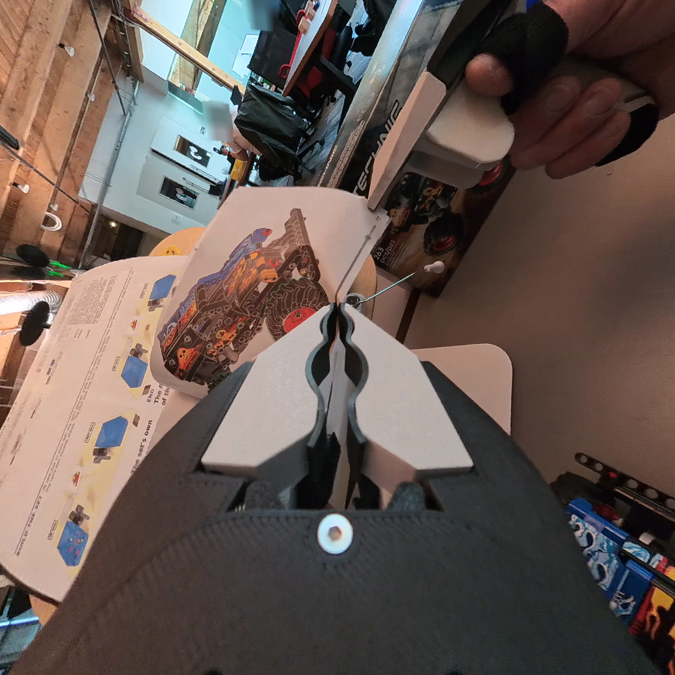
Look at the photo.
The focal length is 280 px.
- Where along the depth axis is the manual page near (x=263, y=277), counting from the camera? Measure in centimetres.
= 17.5
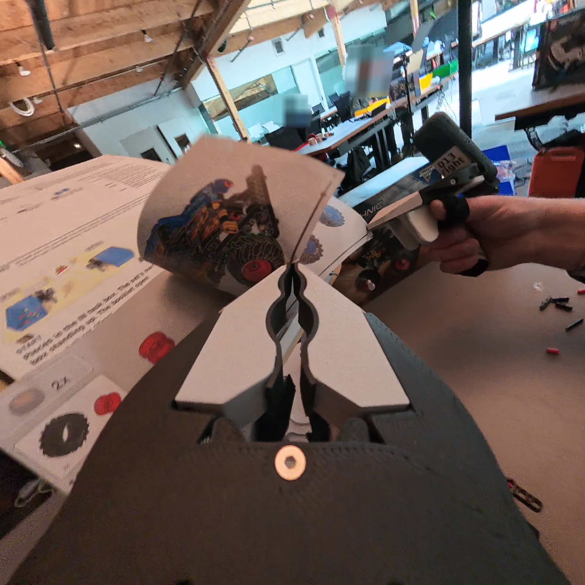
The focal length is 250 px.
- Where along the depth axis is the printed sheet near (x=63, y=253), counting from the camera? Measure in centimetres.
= 23.2
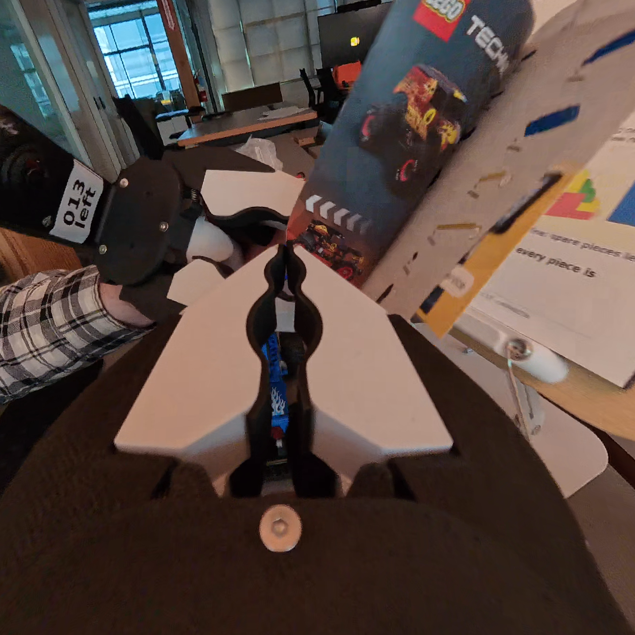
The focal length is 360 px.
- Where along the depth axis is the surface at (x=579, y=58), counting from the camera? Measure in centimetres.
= 10.4
